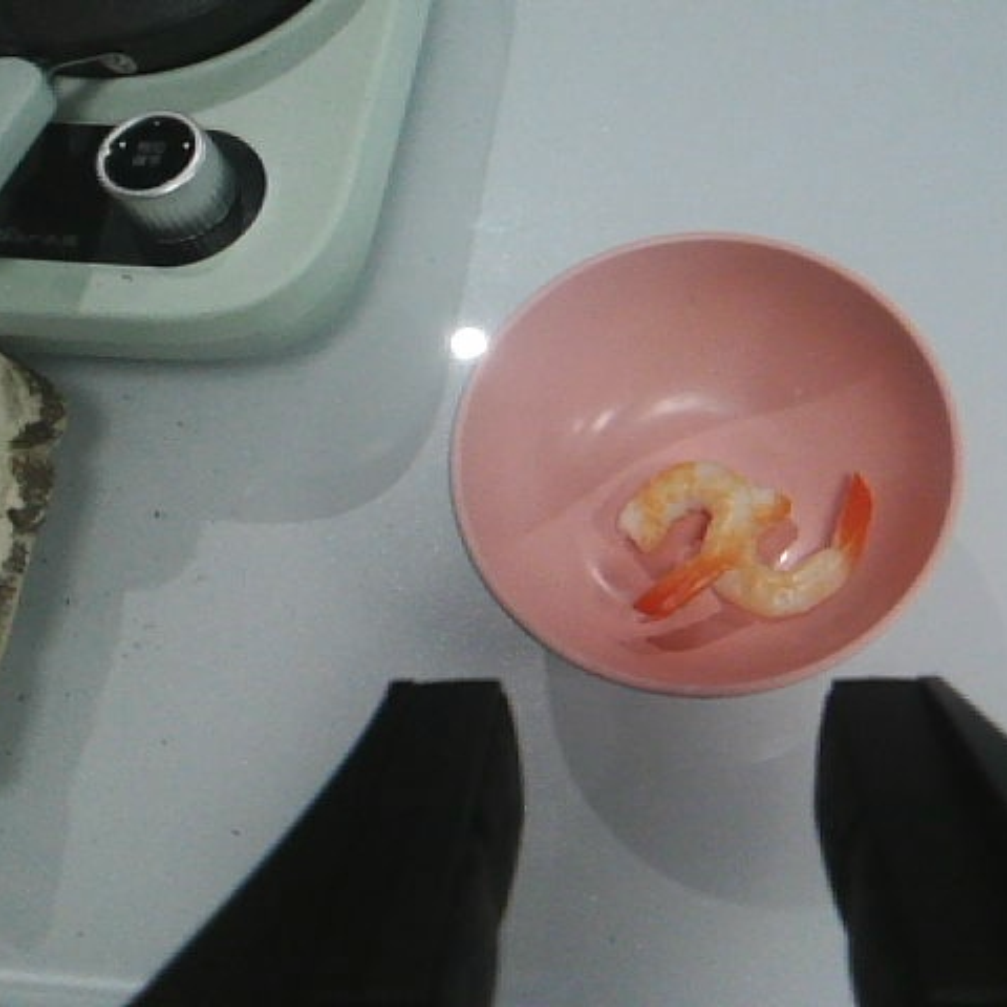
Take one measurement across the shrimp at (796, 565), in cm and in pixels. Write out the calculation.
Physical size ≈ 4.6 cm
Opposite edges: (737, 604), (871, 517)
Apparent size = √((871 − 737)² + (604 − 517)²) = 160 px
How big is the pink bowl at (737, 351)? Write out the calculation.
Physical size ≈ 13.2 cm
Opposite edges: (452, 465), (957, 465)
Apparent size = 957 − 452 = 505 px
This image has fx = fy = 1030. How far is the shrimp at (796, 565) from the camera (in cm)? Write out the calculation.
Distance from the camera = focal length × physical size / apparent size = 1030 × 4.6 / 160 = 29.6 cm
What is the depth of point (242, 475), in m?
0.342
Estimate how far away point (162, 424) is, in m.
0.352
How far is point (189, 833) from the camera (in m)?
0.296
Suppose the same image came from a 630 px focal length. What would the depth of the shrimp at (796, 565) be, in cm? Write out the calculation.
Distance from the camera = focal length × physical size / apparent size = 630 × 4.6 / 160 = 18.1 cm
